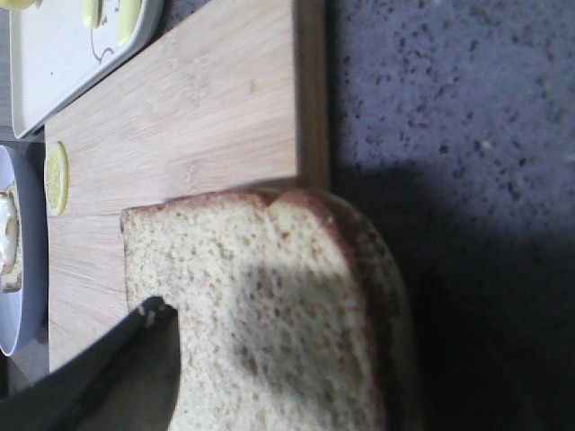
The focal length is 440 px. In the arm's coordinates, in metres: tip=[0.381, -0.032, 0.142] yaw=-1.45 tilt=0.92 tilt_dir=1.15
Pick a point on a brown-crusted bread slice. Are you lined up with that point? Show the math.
Brown-crusted bread slice: pixel (270, 286)
Where the gripper would land if lowered vertically: (305, 324)
Error right in the image ≈ -0.013 m
Error up in the image ≈ 0.010 m
Image right, in the arm's axes = (cos(yaw), sin(yaw)) = (cos(-1.45), sin(-1.45)) = (0.121, -0.993)
Image up, in the arm's axes = (-sin(yaw), cos(yaw)) = (0.993, 0.121)
Move = error right × image right + error up × image up = -0.013 × (0.121, -0.993) + 0.010 × (0.993, 0.121) = (0.008, 0.014) m
New position = tip + move = (0.381, -0.032) + (0.008, 0.014) = (0.389, -0.018) m
Distance to move = √(0.008² + 0.014²) = 0.016 m
Lined up (within 0.02 m)? 0.016 < 0.02, so yes
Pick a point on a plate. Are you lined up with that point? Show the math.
Plate: pixel (22, 307)
Where the gripper would land if lowered vertically: (305, 324)
Error right in the image ≈ -0.394 m
Error up in the image ≈ -0.039 m, after correcting for the viewing angle (in raw pixels, the point is above the landing spot)
Image right, in the arm's axes = (cos(yaw), sin(yaw)) = (cos(-1.45), sin(-1.45)) = (0.121, -0.993)
Image up, in the arm's axes = (-sin(yaw), cos(yaw)) = (0.993, 0.121)
Move = error right × image right + error up × image up = -0.394 × (0.121, -0.993) + (-0.039) × (0.993, 0.121) = (-0.086, 0.387) m
New position = tip + move = (0.381, -0.032) + (-0.086, 0.387) = (0.295, 0.355) m
Distance to move = √((-0.086)² + 0.387²) = 0.396 m
Lined up (within 0.02 m)? 0.396 ≥ 0.02, so no
